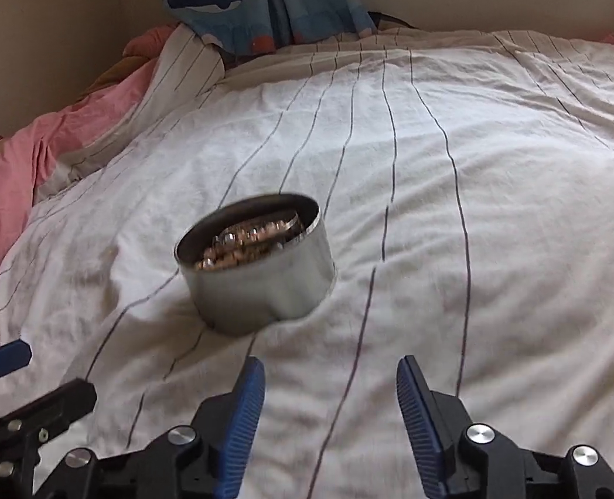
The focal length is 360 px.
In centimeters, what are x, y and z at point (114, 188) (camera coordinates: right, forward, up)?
(-25.8, 43.0, 8.5)

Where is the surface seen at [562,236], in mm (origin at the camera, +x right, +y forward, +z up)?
(164, 191, 12)

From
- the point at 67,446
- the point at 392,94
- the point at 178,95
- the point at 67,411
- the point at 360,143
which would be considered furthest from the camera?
the point at 178,95

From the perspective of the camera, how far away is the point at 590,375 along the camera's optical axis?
124mm

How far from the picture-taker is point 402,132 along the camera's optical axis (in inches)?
15.91

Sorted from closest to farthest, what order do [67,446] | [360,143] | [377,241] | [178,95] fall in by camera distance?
[67,446], [377,241], [360,143], [178,95]

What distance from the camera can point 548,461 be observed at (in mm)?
62

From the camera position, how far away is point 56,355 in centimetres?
21.3

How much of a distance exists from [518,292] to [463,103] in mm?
412

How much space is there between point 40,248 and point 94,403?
304 millimetres

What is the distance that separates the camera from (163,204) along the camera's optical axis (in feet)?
1.124

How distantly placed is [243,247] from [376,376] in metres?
0.111

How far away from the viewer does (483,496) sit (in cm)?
5.0

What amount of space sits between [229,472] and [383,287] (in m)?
0.144

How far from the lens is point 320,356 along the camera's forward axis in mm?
178

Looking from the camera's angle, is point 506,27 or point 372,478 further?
point 506,27

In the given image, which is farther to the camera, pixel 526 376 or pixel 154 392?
pixel 154 392

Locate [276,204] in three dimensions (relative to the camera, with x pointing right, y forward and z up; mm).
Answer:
(-22, 260, 33)

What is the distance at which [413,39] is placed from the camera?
81.9cm

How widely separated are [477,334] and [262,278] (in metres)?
0.115

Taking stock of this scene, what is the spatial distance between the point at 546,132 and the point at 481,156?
18.2 centimetres

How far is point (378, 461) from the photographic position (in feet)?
0.435

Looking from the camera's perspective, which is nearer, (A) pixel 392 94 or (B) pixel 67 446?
(B) pixel 67 446
